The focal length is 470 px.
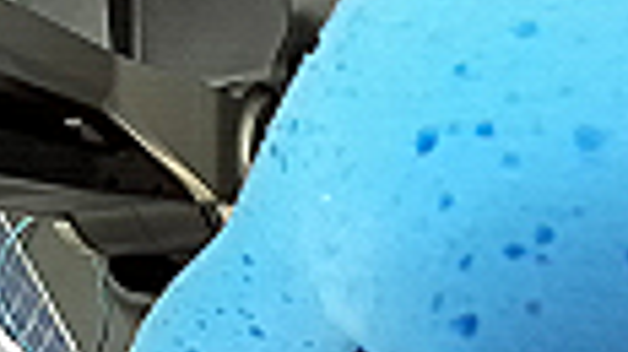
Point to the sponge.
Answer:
(560,143)

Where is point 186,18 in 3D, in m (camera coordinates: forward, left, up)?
(0.458, 0.124, 0.154)

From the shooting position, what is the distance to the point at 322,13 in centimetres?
37.4

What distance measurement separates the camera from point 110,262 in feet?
1.43

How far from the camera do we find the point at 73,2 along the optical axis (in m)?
0.47

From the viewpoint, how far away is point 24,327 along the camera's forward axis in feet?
3.38

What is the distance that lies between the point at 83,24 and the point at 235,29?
0.16 meters

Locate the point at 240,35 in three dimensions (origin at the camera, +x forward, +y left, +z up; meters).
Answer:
(0.435, 0.068, 0.131)

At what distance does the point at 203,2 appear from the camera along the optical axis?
45.1 cm

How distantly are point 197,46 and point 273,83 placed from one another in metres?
0.14

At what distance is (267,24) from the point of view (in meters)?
0.42

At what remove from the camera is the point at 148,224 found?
338 mm

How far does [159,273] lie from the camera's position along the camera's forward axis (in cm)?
44.8
